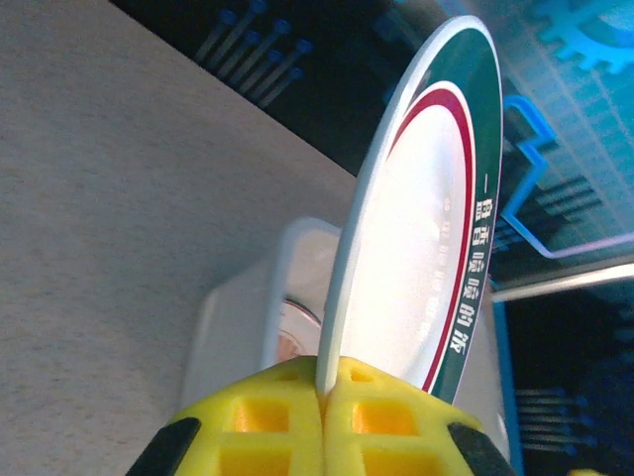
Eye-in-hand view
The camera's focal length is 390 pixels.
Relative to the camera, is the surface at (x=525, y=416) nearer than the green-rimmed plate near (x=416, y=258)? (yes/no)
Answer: no
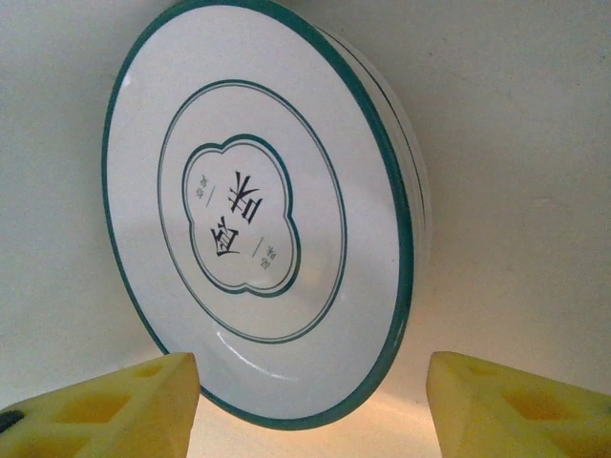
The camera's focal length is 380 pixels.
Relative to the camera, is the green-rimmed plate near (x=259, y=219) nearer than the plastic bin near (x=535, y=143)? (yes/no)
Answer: no
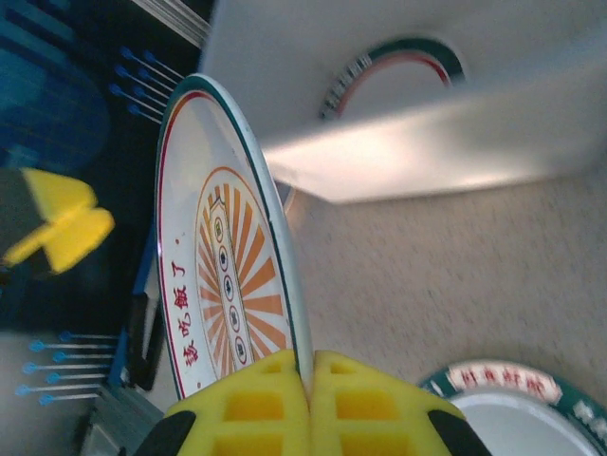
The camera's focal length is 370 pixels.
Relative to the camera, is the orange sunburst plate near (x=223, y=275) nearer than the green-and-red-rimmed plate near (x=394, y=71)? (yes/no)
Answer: yes
